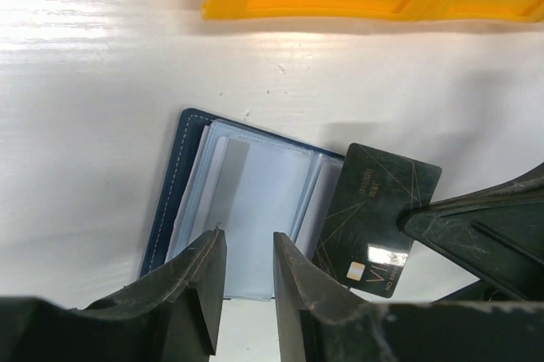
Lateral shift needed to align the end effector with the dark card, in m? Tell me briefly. 0.078 metres to the right, roughly.
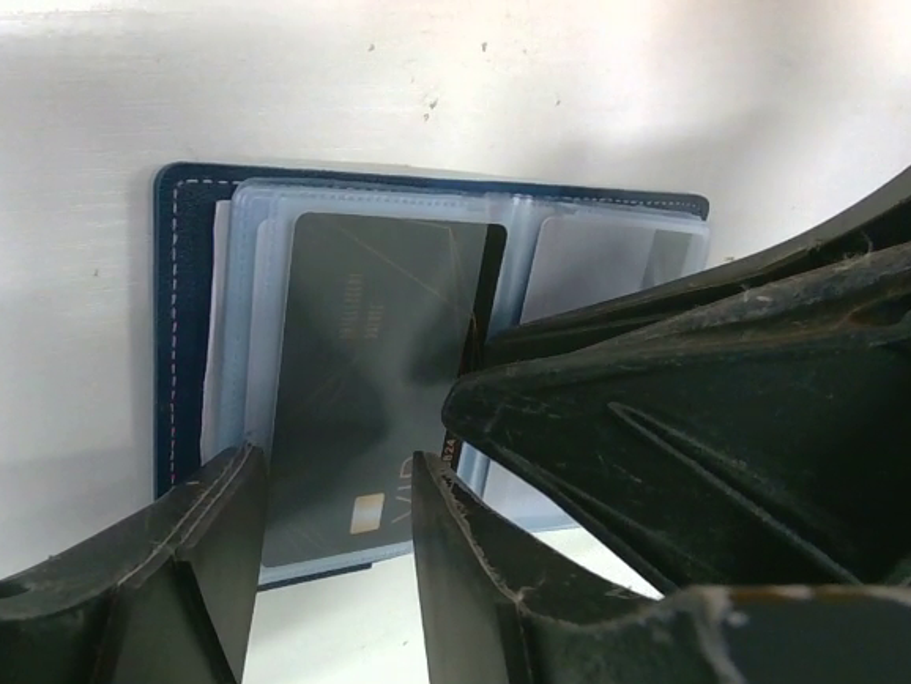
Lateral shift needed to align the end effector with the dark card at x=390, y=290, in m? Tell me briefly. 0.012 metres to the right, roughly.
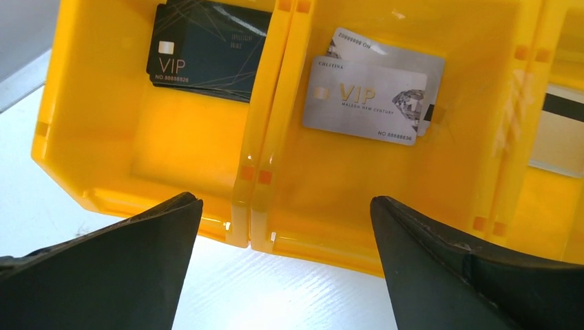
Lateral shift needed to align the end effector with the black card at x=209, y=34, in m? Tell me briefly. 0.056 metres to the left, roughly.
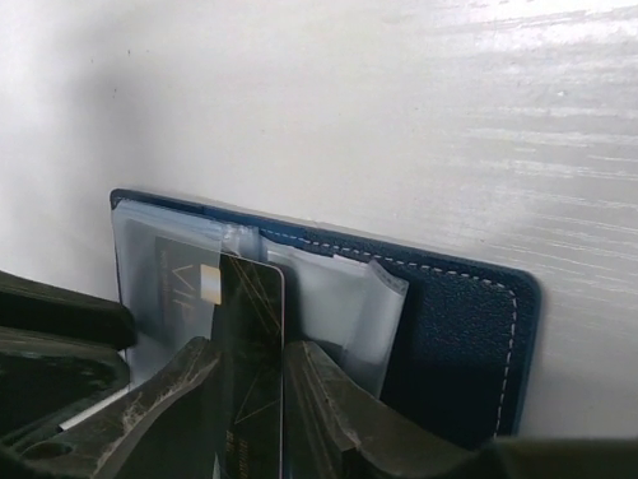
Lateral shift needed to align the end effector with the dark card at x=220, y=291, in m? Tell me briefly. 0.010 metres to the left, roughly.
